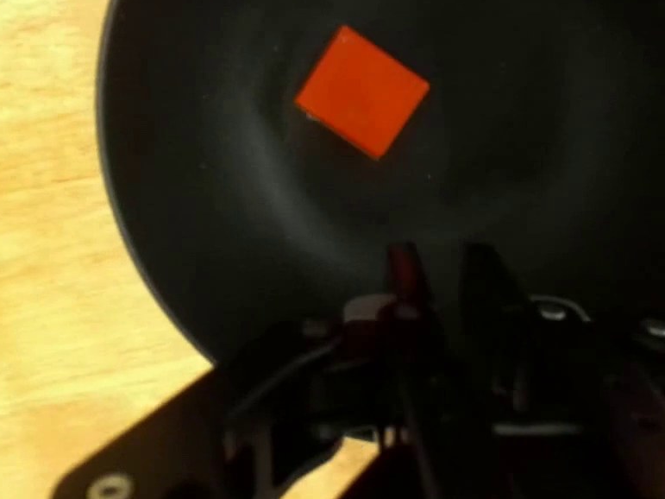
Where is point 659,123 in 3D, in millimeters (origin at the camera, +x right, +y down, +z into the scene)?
(95, -37, 184)

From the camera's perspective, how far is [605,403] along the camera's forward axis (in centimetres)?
9.3

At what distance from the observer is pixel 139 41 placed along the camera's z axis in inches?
5.98

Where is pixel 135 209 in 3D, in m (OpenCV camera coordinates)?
(-0.049, -0.010, 0.156)

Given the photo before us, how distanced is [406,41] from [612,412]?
0.14 metres

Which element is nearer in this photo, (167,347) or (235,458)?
(235,458)

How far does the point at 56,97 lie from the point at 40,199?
37mm

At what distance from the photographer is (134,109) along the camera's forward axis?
157mm

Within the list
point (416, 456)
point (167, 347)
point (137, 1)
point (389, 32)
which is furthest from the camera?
point (167, 347)

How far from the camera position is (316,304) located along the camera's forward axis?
0.662 ft

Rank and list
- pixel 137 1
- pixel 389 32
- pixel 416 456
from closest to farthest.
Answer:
pixel 416 456
pixel 137 1
pixel 389 32

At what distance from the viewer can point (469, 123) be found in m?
0.21

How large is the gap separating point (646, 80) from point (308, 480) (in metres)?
0.19

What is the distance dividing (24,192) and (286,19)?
0.11 metres

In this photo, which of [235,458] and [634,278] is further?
[634,278]

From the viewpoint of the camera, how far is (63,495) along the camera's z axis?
80 mm

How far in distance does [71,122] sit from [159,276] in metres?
0.09

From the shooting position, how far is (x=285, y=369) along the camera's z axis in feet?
0.35

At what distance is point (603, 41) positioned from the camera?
0.628 ft

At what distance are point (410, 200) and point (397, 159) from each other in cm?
1.5

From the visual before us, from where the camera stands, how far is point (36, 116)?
0.21 metres

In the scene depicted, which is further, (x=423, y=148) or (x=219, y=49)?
(x=423, y=148)

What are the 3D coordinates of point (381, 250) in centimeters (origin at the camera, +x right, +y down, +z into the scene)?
(1.7, 0.0, 21.6)
